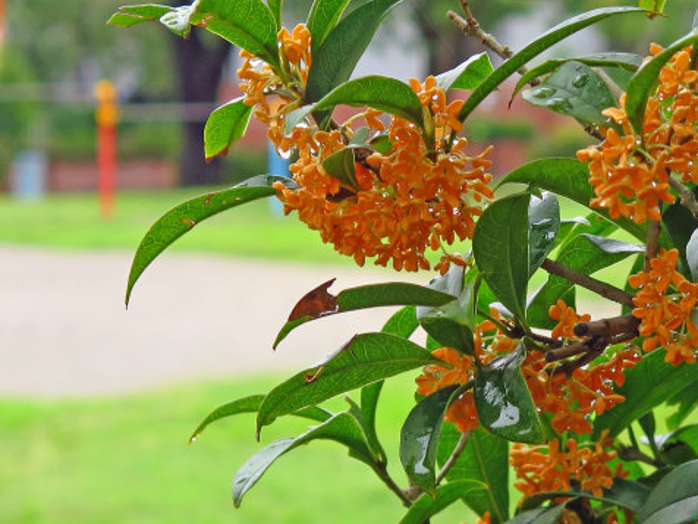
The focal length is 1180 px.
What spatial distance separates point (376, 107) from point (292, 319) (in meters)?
0.07

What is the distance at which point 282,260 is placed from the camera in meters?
5.40

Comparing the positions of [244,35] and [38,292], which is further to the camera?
[38,292]

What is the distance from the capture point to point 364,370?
1.34 feet

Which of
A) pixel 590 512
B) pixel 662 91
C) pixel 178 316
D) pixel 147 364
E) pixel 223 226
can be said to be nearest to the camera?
pixel 662 91

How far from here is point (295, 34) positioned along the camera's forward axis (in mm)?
407

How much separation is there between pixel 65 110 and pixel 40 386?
31.3ft

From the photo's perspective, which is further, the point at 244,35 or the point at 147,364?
the point at 147,364

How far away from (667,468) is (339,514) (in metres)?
1.68

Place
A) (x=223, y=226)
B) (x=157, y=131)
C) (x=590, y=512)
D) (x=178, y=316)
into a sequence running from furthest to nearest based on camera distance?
(x=157, y=131) → (x=223, y=226) → (x=178, y=316) → (x=590, y=512)

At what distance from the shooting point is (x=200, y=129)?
11.1 meters

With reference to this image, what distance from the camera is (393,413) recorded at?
9.03 feet

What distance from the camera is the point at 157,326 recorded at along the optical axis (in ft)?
13.3

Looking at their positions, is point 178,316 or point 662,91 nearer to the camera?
point 662,91

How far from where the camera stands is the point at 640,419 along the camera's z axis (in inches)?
21.8

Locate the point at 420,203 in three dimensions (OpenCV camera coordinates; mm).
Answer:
(23, -19, 377)

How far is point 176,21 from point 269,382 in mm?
2746

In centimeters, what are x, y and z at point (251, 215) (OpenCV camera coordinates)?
(-63, -30, 767)

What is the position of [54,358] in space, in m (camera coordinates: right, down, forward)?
(-0.89, 0.29, 3.57)

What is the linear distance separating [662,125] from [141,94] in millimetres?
12732

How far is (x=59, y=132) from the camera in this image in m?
12.1

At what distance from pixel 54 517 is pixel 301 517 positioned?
0.45 meters

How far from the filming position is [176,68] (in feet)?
37.9
